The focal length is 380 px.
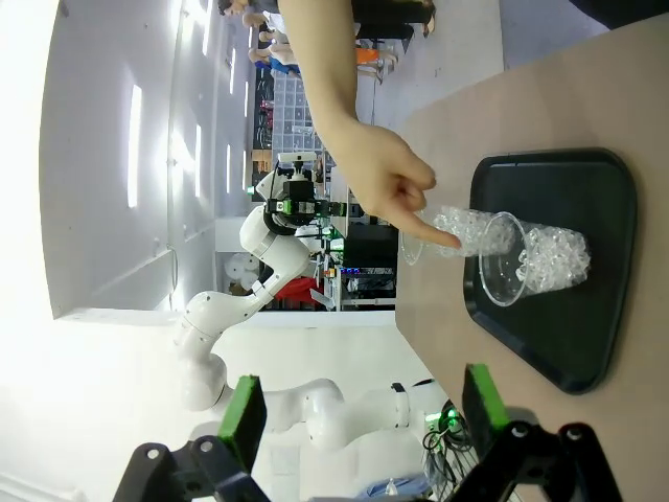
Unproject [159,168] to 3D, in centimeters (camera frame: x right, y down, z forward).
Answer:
(-153.8, -86.2, 319.7)

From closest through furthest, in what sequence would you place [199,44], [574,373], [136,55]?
[574,373] < [136,55] < [199,44]

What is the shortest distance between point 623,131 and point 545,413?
0.378m

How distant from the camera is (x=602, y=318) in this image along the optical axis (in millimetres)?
340

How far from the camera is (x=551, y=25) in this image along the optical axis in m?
1.466

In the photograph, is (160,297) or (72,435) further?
(160,297)

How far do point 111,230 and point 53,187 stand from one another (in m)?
0.736

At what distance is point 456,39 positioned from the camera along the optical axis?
2391 millimetres

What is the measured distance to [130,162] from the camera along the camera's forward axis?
2705 millimetres

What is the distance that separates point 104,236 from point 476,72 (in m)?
2.822

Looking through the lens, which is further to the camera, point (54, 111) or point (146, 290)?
point (146, 290)

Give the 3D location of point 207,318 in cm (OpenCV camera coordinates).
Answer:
(-26.6, 12.3, 81.2)

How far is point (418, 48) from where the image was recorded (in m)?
3.133

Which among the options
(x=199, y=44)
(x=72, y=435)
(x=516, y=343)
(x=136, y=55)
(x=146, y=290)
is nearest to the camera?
(x=516, y=343)

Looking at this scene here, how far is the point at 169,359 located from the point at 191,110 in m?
3.323

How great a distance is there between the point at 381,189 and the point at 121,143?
2.836 metres

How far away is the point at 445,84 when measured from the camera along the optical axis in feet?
8.782

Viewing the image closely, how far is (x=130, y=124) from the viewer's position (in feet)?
8.550

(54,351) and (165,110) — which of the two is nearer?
(54,351)

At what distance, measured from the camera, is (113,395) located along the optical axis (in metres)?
1.278

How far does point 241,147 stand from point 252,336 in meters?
4.800

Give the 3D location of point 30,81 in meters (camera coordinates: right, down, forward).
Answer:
(-1.516, -0.930, 1.352)

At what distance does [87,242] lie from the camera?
7.226 feet
